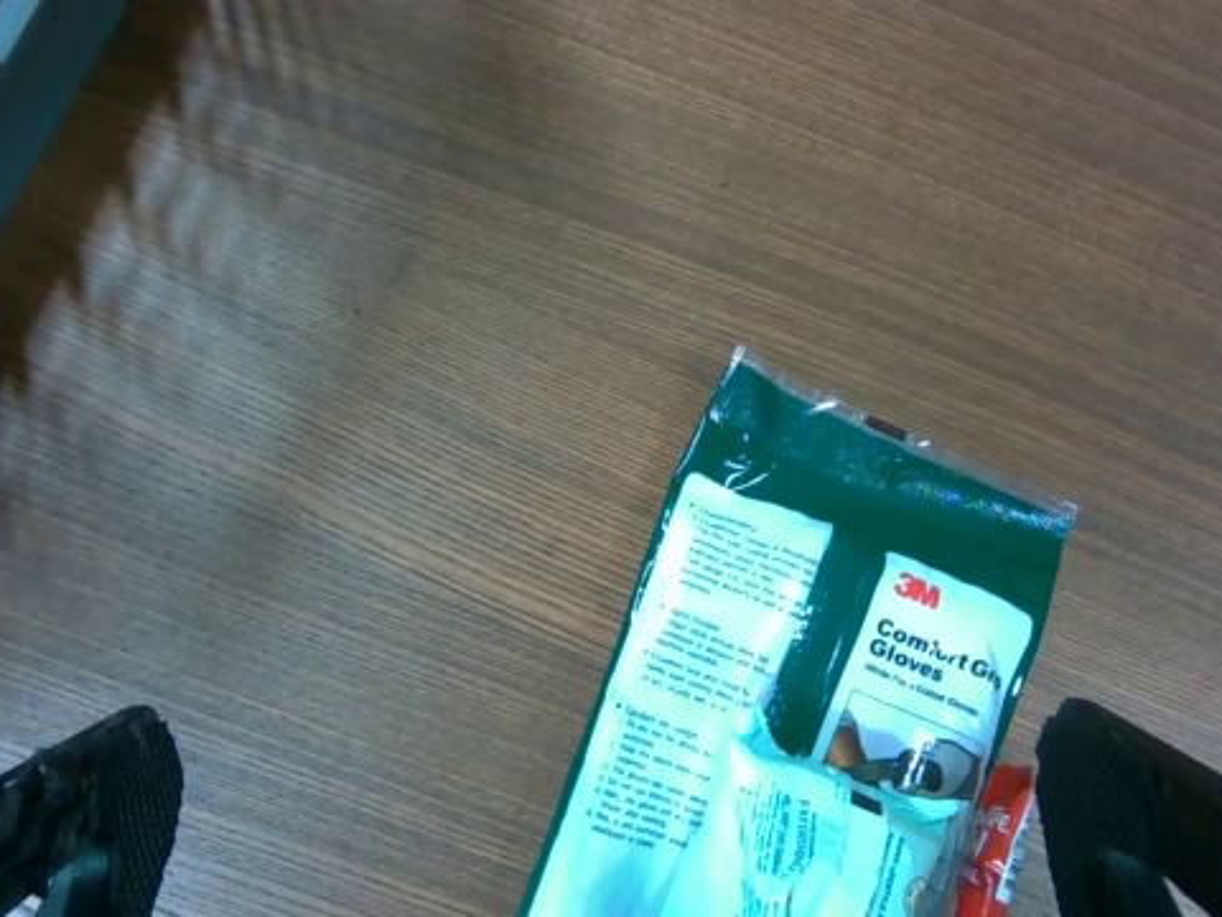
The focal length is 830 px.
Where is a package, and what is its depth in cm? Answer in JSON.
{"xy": [843, 597], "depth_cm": 26.9}
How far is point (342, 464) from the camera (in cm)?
27.7
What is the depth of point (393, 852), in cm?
25.8
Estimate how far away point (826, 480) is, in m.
0.278
